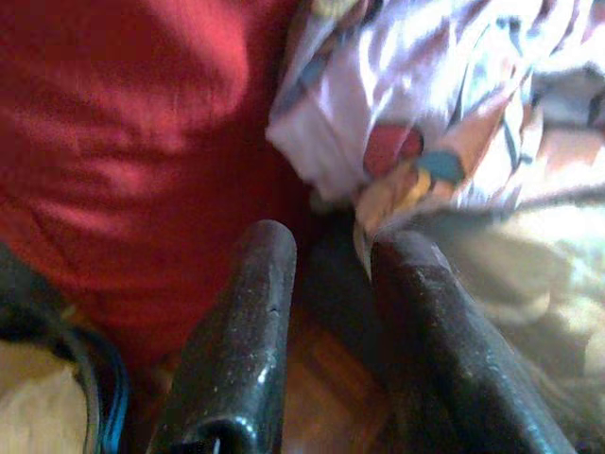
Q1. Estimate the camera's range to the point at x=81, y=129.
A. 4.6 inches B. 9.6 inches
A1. B

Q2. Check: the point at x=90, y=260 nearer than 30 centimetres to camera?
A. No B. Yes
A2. A

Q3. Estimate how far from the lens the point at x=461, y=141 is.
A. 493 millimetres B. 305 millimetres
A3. B

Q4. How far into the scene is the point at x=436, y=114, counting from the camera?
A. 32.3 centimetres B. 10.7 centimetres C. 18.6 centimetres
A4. A

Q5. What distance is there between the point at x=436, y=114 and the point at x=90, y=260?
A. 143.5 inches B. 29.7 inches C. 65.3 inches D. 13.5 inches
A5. D

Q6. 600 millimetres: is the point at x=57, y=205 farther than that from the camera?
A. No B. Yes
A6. A

